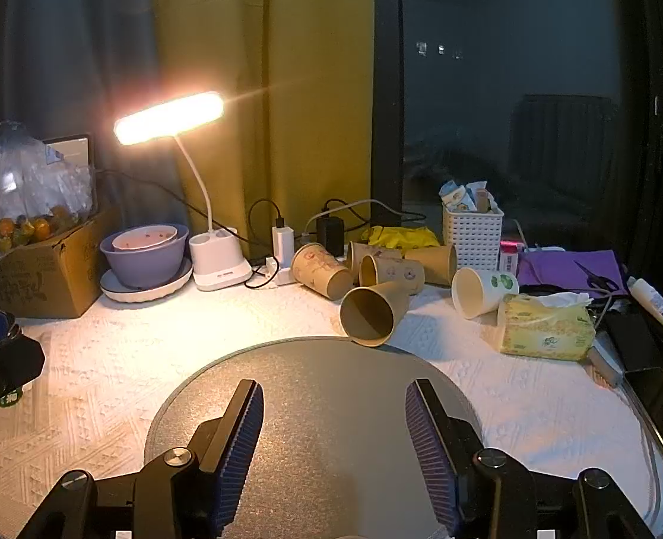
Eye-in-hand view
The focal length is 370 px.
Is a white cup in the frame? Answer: yes
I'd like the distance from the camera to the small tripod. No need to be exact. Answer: can't see any small tripod
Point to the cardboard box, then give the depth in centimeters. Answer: 41,276, 44 centimetres
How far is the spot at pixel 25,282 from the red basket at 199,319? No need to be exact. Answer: not in frame
